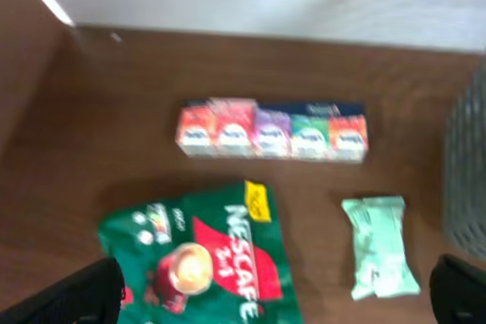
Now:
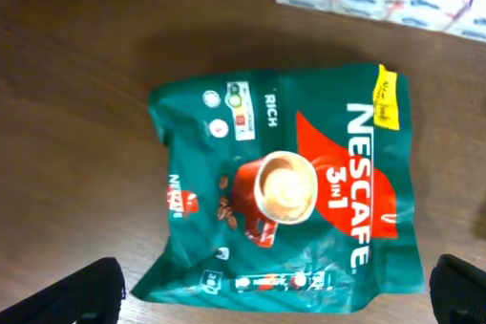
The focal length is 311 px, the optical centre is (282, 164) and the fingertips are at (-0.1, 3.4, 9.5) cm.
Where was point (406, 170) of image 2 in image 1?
[281, 247]
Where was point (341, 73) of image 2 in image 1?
[221, 190]
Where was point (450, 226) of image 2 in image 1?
[323, 283]
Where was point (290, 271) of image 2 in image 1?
out of view
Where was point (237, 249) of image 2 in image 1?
[159, 321]
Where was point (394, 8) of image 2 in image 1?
[255, 150]
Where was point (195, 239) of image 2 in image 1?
out of view
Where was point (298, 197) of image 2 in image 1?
[199, 273]
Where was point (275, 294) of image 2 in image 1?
out of view
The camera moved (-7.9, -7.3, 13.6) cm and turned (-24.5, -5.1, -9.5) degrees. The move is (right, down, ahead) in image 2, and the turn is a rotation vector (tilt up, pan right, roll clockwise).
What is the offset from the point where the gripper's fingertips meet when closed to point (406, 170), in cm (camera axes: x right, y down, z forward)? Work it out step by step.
Match in image 1: (281, 247)
Lens distortion: small
Without the rotation = (281, 247) rotated by (24.5, 5.1, 9.5) degrees = (306, 113)
Shift in x = 306 - 406 = -100 px
Pixels from centre = 306 - 282 = 24 px
Depth = (focal length × move right - pixels from centre × move ahead) / shift = (311 × (-7.9) - 24 × 13.6) / (-100) = (-2456.9 - 326.4) / (-100) = -2783.3 / (-100) = 27.8 cm
Right of the camera = (x - centre x) × depth / focal length = (406 - 282) × 27.8 / 311 = 11.1 cm
Down from the camera = (y - centre y) × depth / focal length = (170 - 164) × 27.8 / 311 = 0.5 cm
Offset = (right, down, depth) - fingertips = (11.1, 0.5, 27.8) - (-0.1, 3.4, 9.5) = (11.2, -2.9, 18.3) cm
Would the fingertips close on that exact spot? no
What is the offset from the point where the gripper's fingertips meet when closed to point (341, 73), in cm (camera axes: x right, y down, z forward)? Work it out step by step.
Match in image 1: (221, 190)
Lens distortion: small
Without the rotation = (221, 190) rotated by (24.5, 5.1, 9.5) degrees = (255, 45)
Shift in x = 255 - 341 = -86 px
Pixels from centre = 255 - 282 = -27 px
Depth = (focal length × move right - pixels from centre × move ahead) / shift = (311 × (-7.9) - (-27) × 13.6) / (-86) = (-2456.9 - (-367.2)) / (-86) = -2089.7 / (-86) = 24.3 cm
Right of the camera = (x - centre x) × depth / focal length = (341 - 282) × 24.3 / 311 = 4.6 cm
Down from the camera = (y - centre y) × depth / focal length = (73 - 164) × 24.3 / 311 = -7.1 cm
Offset = (right, down, depth) - fingertips = (4.6, -7.1, 24.3) - (-0.1, 3.4, 9.5) = (4.7, -10.5, 14.8) cm
Would the fingertips close on that exact spot? no
